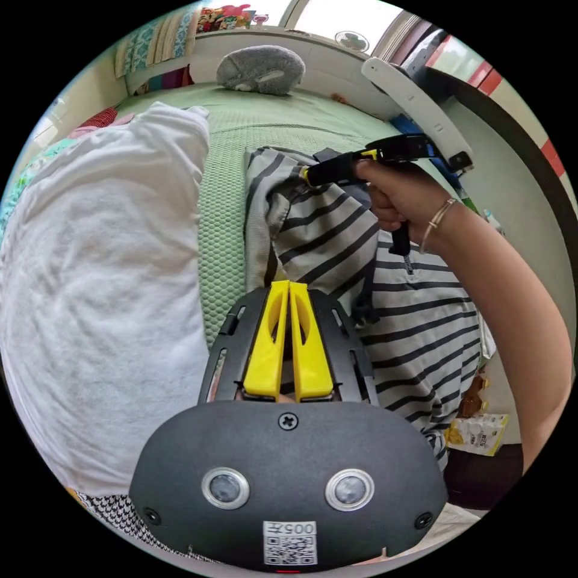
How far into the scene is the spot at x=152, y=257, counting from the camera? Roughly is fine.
Estimated at 8 centimeters.
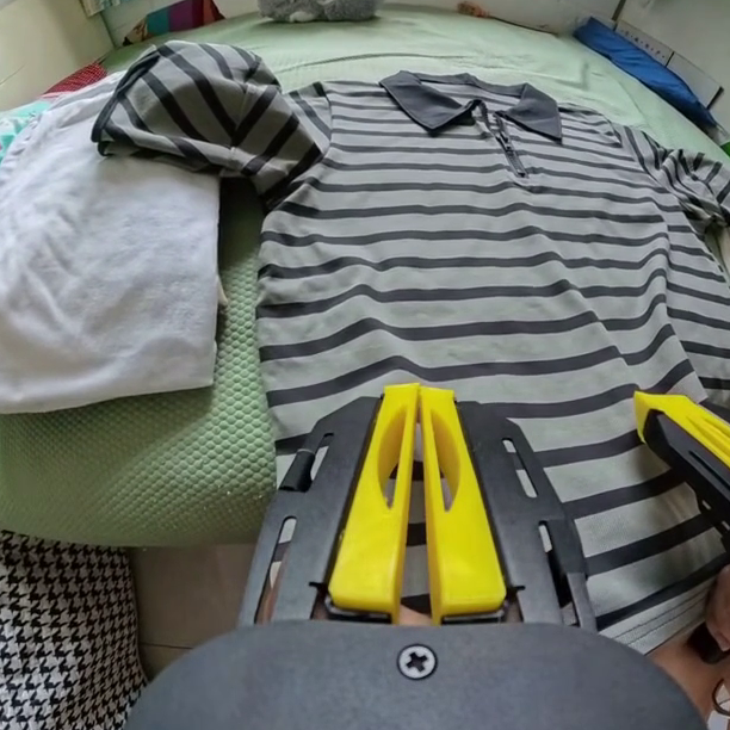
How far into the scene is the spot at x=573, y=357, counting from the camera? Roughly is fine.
Estimated at 22 centimeters.
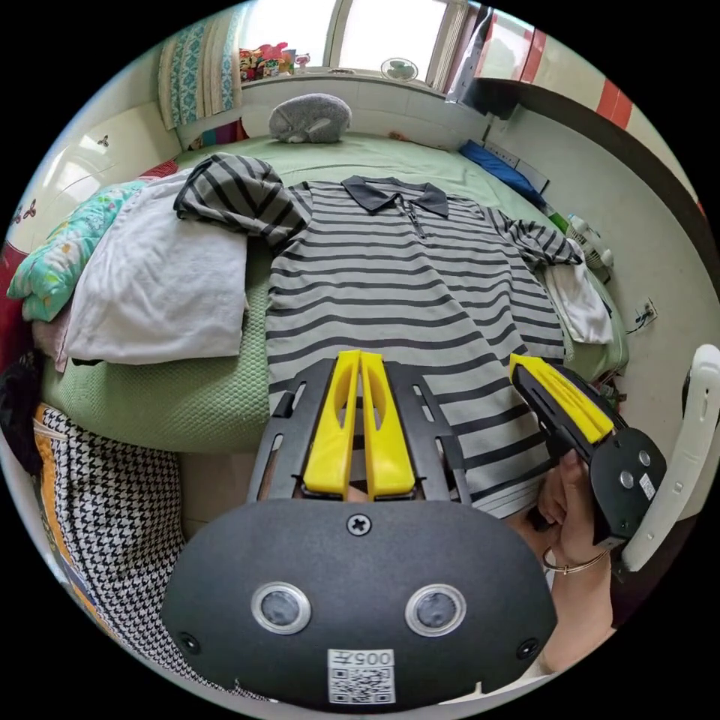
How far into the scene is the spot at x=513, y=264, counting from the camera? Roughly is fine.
Estimated at 34 centimeters.
